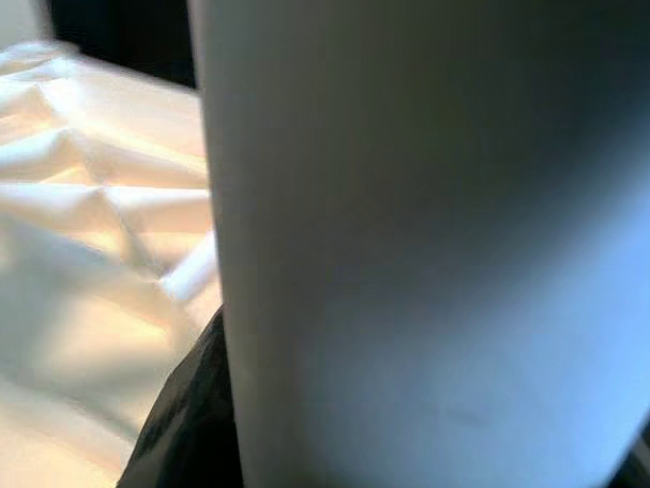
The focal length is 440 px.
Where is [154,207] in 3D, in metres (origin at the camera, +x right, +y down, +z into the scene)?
(-0.127, -0.027, 0.321)

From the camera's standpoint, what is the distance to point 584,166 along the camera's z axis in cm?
4.8

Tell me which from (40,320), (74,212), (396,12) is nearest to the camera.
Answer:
(396,12)

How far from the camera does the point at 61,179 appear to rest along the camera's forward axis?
1.104 feet

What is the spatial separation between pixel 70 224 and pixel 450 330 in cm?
29.6

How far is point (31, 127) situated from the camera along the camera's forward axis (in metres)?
0.390

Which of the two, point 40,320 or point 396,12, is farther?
point 40,320

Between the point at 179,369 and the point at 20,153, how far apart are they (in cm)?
37.7

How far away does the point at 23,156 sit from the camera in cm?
35.5

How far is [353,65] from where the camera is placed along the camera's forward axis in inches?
1.92

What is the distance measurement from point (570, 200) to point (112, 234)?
289 mm

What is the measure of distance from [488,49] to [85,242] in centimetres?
28.1

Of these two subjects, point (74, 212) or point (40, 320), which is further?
point (74, 212)

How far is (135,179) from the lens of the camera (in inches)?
13.61

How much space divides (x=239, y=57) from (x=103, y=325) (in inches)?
8.14

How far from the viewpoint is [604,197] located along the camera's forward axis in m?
0.050

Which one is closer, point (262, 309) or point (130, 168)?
point (262, 309)

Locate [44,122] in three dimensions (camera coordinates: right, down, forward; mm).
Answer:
(-262, -113, 401)

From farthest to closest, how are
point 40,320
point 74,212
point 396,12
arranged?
point 74,212
point 40,320
point 396,12

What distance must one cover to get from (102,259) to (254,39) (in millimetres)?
241

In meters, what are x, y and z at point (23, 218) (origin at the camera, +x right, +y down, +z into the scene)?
(-0.196, -0.016, 0.279)

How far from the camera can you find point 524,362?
0.186ft

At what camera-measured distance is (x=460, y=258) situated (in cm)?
5.2
